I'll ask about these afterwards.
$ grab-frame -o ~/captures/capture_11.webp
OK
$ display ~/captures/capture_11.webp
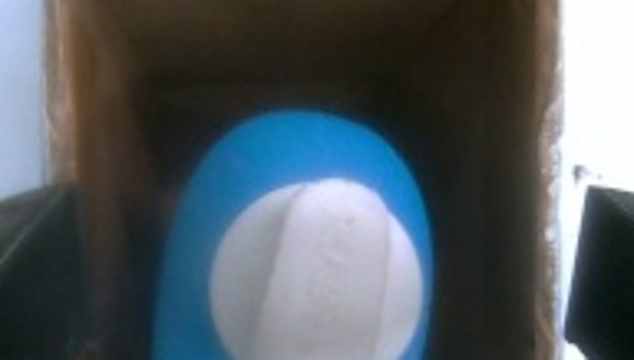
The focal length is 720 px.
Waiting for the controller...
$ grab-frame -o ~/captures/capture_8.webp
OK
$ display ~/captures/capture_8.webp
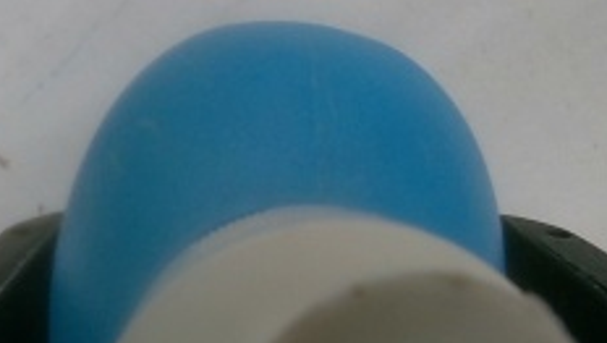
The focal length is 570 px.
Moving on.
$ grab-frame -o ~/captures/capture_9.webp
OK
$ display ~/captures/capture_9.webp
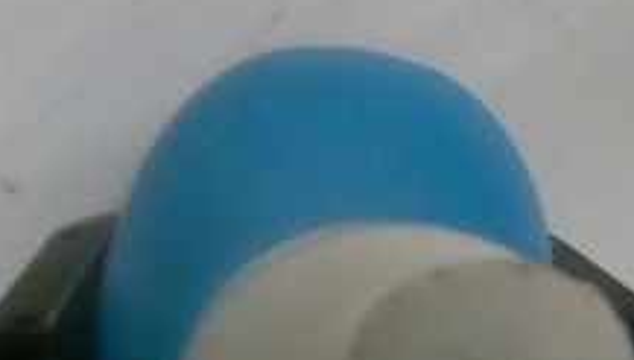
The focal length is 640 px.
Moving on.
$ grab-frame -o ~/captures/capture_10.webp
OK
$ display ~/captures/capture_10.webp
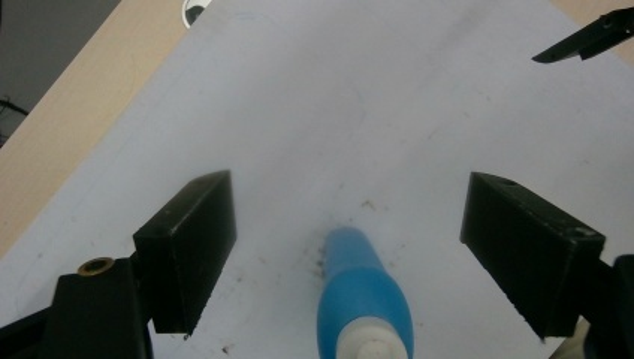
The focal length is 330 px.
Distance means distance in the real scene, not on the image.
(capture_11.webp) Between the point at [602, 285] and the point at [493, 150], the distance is seven centimetres.
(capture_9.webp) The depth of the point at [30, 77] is twenty-one centimetres.
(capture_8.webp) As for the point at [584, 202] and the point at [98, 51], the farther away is the point at [584, 202].
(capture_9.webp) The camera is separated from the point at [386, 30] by twenty-four centimetres.
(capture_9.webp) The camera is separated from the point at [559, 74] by twenty-five centimetres.
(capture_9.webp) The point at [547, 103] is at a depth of twenty-four centimetres.
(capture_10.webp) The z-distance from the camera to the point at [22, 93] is one hundred seven centimetres.
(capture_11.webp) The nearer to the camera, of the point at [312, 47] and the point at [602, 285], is the point at [602, 285].
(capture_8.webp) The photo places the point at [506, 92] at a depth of twenty-four centimetres.
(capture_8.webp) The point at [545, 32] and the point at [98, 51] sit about seventeen centimetres from each other.
